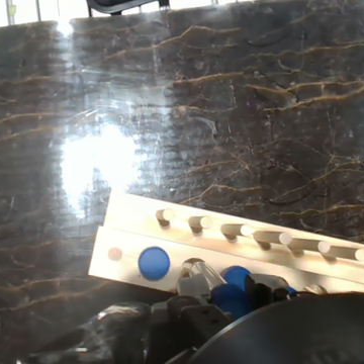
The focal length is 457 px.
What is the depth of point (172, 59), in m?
0.416
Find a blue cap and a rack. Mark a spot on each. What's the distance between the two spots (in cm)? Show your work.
Blue cap: at (153, 263), depth ≈ 29.4 cm
Rack: at (222, 241), depth ≈ 39.7 cm
Gap across the image ≈ 6.1 cm
Depth gap = 39.7 − 29.4 = 10.3 cm
Distance = √(gap across the image² + depth gap²) = √(6.1² + 10.3²) = 12.0 cm
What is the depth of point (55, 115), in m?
0.408
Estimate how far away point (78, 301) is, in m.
0.399
